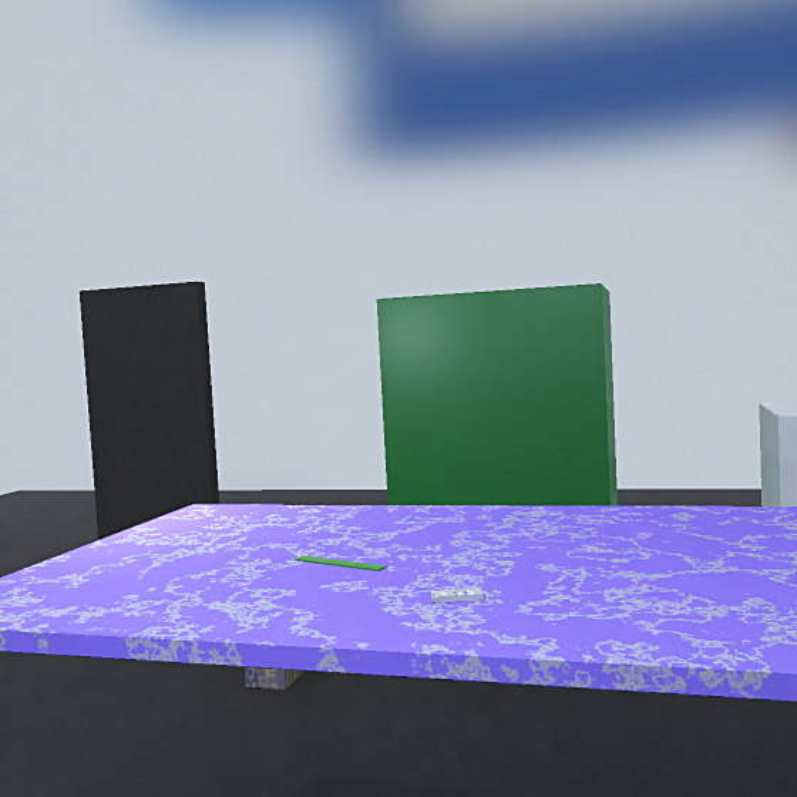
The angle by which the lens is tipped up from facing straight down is 86 degrees.
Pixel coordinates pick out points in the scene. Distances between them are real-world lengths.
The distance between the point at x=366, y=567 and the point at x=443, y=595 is 206 millimetres.
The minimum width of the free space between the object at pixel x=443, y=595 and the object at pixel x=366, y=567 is 156 millimetres.
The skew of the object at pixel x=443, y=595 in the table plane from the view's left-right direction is 2 degrees.
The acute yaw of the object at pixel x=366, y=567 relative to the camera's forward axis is 56 degrees.
